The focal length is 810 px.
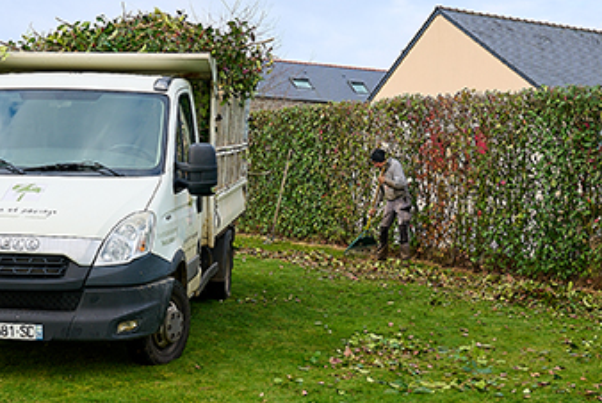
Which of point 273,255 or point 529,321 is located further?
point 273,255

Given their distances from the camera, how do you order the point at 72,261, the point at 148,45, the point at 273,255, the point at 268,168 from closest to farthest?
the point at 72,261
the point at 148,45
the point at 273,255
the point at 268,168

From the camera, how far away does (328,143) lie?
1657 cm

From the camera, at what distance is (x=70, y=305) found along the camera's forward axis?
591 centimetres

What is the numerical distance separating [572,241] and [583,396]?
5374 millimetres

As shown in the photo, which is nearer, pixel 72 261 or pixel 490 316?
pixel 72 261

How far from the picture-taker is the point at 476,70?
28.7 metres

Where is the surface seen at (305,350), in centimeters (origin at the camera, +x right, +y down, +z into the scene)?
(4, 140, 759)

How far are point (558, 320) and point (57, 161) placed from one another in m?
6.05

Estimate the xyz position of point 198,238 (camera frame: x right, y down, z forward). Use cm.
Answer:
(-101, 36, 798)

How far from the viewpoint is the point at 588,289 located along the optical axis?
1131cm

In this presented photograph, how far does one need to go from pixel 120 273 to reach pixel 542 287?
6.91 meters

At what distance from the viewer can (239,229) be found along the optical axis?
63.4ft

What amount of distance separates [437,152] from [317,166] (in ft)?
11.1

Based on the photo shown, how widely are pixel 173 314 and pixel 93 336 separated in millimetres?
1023

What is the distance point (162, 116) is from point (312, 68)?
164ft

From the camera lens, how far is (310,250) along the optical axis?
51.9 feet

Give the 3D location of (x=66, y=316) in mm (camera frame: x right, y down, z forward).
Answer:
(-1731, 848, 5858)

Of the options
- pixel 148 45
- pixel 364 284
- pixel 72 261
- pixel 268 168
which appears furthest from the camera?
pixel 268 168

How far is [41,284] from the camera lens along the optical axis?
19.0ft

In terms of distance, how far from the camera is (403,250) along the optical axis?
46.2 feet

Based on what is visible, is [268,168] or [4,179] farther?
[268,168]

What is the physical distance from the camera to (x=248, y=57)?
33.3ft
